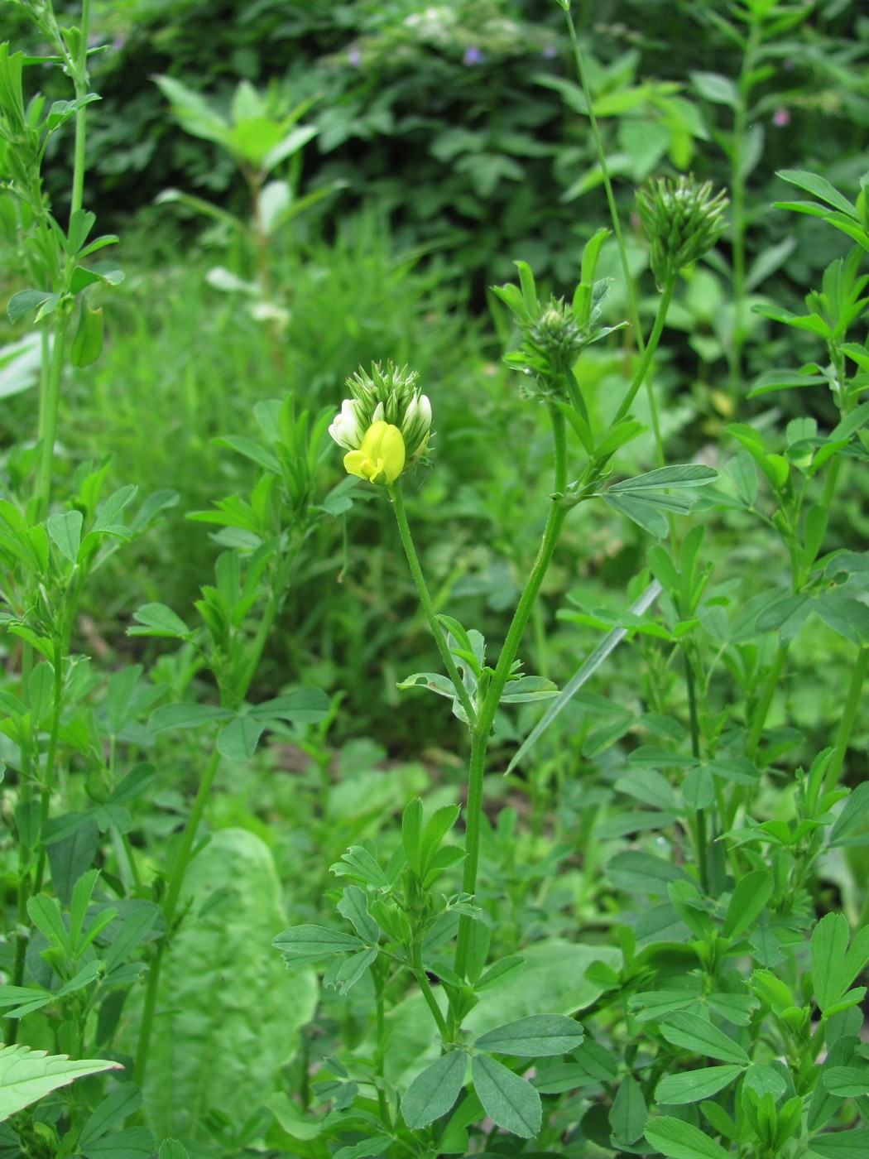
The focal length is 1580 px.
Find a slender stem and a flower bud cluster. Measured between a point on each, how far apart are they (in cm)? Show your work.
Slender stem: at (497, 693), depth ≈ 29.3 cm
Flower bud cluster: at (382, 423), depth ≈ 29.1 cm
Gap across the image ≈ 5.4 cm
Depth gap = 29.3 - 29.1 = 0.2 cm
Distance = sqrt(gap across the image^2 + depth gap^2) = sqrt(5.4^2 + 0.2^2) = 5.4 cm
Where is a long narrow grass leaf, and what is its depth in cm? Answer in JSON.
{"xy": [585, 672], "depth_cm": 32.3}
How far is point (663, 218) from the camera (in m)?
0.298
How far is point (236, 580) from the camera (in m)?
0.345
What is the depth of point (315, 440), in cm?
34.6
